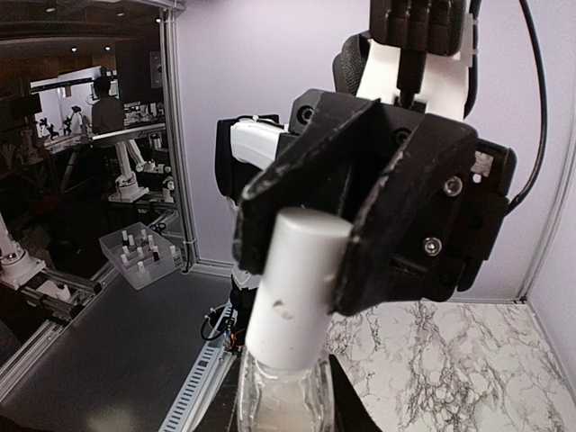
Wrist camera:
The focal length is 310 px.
Prompt: In terms of distance from the camera, does point 457,312 exceed point 99,164?
A: No
B: Yes
Response: A: No

Prompt: Need the closer of point 412,390 and point 150,167 to the camera.
A: point 150,167
B: point 412,390
Response: B: point 412,390

Prompt: i need the depth for point 288,166
A: 0.4 inches
B: 1.4 inches
C: 0.7 inches
D: 2.5 inches
Response: D: 2.5 inches

